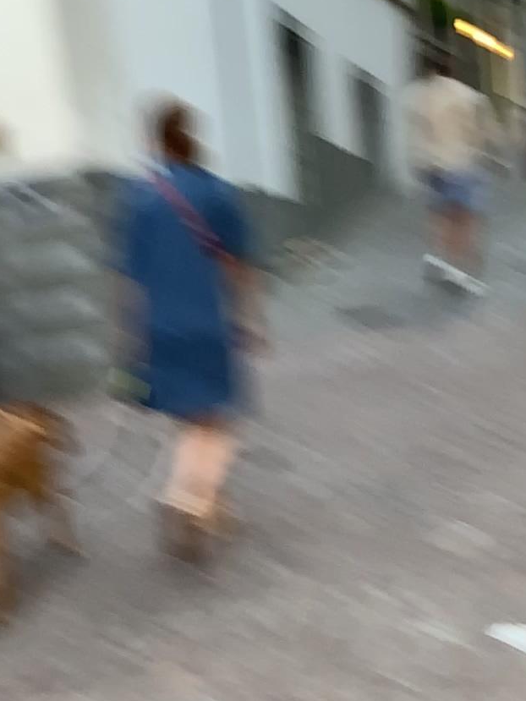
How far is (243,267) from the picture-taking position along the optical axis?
4.80 m

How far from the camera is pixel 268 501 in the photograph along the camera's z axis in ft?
15.1

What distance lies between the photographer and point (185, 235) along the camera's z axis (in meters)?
4.62

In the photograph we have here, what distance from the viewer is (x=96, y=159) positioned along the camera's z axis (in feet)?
16.1

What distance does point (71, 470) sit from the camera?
4.91 metres

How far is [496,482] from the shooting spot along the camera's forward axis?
4512 millimetres

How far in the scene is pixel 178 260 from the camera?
180 inches

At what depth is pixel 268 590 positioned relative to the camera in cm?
403
